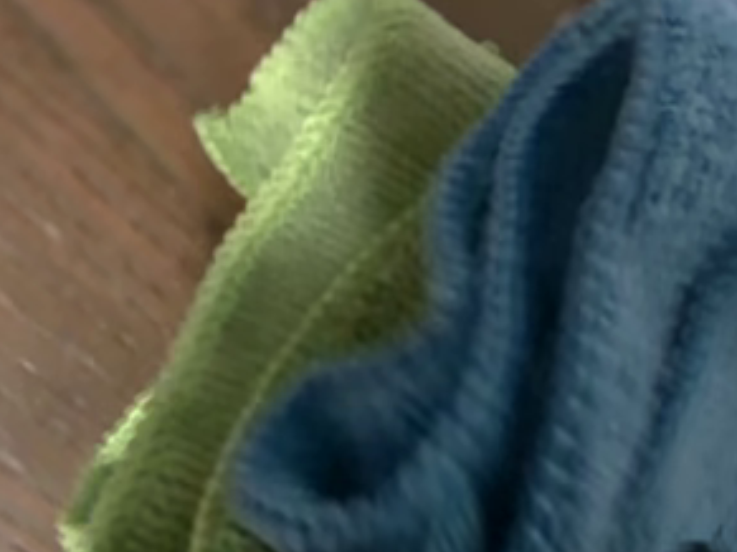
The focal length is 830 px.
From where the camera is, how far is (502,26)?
0.170 m

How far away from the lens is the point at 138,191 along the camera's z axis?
0.148m

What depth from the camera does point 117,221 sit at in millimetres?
147

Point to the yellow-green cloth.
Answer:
[272, 292]

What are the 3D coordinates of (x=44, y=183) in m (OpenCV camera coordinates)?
(-0.052, -0.015, 0.144)

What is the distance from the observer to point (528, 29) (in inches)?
6.76

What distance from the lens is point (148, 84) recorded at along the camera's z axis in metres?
0.149

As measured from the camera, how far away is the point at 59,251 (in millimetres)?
144

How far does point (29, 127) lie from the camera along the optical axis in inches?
5.66

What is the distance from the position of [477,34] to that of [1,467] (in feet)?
0.381

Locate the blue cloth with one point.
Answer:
(705, 343)

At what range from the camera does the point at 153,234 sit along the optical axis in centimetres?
14.9

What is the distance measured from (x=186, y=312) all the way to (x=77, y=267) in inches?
0.73

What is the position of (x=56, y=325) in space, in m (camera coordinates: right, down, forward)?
(-0.050, 0.008, 0.144)
